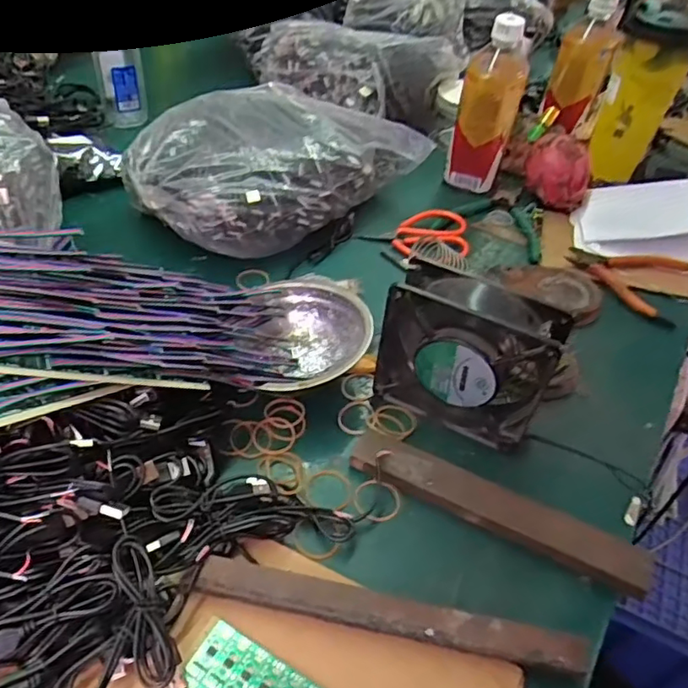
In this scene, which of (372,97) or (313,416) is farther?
(372,97)

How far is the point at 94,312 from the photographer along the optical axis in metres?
0.396

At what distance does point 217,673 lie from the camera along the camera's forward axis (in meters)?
0.324

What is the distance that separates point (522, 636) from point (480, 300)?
214mm

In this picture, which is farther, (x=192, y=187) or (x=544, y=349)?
(x=192, y=187)

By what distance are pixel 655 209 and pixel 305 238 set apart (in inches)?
15.07

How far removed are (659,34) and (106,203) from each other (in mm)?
616

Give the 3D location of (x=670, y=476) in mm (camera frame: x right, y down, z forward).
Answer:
(493, 201, 905)

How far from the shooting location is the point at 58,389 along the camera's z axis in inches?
13.36

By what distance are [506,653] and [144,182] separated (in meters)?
0.492

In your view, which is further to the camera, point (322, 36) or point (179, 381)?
point (322, 36)

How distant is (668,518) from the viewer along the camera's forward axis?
3.136 feet

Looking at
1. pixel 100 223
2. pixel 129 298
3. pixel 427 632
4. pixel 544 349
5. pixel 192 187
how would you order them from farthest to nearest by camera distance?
pixel 100 223, pixel 192 187, pixel 129 298, pixel 544 349, pixel 427 632

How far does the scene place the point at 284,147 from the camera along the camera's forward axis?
0.602 meters

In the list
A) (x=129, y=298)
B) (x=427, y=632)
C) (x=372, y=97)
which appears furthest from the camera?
(x=372, y=97)

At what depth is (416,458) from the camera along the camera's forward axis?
16.98 inches

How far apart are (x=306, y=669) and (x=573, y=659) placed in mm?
152

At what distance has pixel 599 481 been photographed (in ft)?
1.433

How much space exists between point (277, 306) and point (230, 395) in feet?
0.302

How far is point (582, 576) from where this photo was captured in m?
0.391

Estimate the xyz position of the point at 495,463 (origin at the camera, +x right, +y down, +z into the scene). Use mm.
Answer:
(116, 92, 458)

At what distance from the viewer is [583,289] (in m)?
0.594

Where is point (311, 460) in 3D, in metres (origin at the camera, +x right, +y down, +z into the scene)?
(-0.024, 0.087, 0.439)
